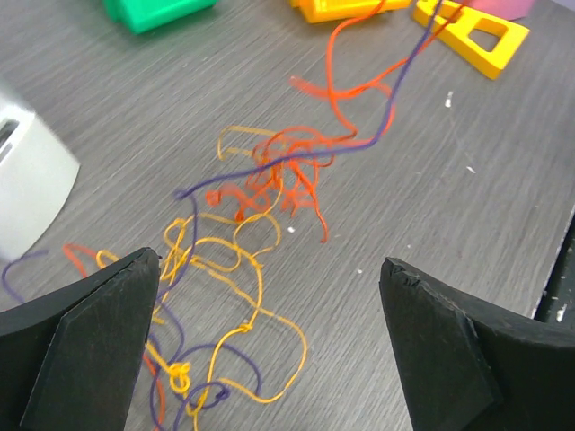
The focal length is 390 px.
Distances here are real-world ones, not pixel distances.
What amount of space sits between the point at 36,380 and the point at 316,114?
1.110 feet

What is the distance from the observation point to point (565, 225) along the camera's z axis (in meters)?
0.351

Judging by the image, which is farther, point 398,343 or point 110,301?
point 398,343

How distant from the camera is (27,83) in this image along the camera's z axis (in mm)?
345

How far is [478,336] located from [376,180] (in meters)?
0.276

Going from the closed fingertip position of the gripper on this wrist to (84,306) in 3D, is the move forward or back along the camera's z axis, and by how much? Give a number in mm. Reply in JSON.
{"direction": "back", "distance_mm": 60}

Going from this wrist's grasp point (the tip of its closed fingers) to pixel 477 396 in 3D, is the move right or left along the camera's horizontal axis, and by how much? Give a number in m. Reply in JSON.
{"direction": "right", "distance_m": 0.045}

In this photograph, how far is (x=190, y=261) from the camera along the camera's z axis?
0.286m

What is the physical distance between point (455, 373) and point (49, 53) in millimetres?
431

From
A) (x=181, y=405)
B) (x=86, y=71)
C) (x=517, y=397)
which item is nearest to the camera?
(x=517, y=397)

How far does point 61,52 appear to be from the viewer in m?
0.369

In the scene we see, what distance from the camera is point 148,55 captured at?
38.2 cm

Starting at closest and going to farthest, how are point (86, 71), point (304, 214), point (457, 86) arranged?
point (304, 214)
point (86, 71)
point (457, 86)

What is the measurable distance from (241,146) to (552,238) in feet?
0.933

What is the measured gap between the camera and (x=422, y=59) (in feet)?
1.432

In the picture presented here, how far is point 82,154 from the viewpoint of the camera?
0.317 meters

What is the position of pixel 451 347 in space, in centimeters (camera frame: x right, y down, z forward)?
(3.8, 3.0, 9.0)

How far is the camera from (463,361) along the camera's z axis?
8.4 cm

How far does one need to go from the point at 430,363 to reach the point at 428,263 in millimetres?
225

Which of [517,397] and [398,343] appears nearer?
[517,397]

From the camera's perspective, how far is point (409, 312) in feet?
0.380

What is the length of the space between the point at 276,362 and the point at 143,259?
16.1 cm

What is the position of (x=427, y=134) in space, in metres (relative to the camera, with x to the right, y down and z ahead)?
(0.136, -0.079, 0.382)

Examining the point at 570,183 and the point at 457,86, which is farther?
the point at 457,86

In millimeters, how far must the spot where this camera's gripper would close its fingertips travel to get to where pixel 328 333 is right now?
146

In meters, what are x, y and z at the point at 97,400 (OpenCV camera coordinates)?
(-0.048, 0.047, 0.096)

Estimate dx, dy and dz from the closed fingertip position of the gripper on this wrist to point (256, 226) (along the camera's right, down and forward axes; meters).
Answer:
(-0.017, -0.010, 0.159)
